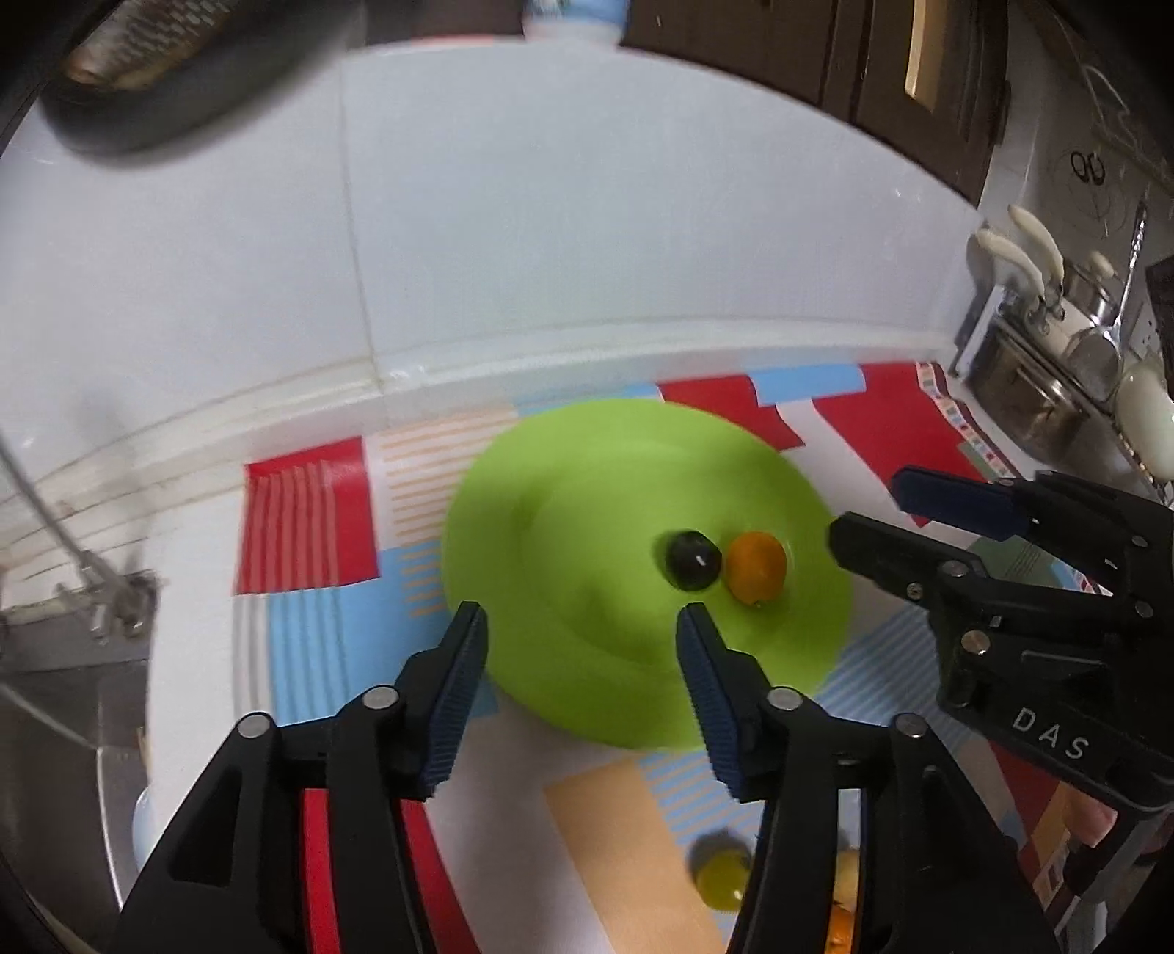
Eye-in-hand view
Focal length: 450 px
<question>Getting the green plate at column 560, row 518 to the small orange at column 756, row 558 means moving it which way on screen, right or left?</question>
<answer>right</answer>
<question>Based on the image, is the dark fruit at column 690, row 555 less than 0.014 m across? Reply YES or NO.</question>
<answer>NO</answer>
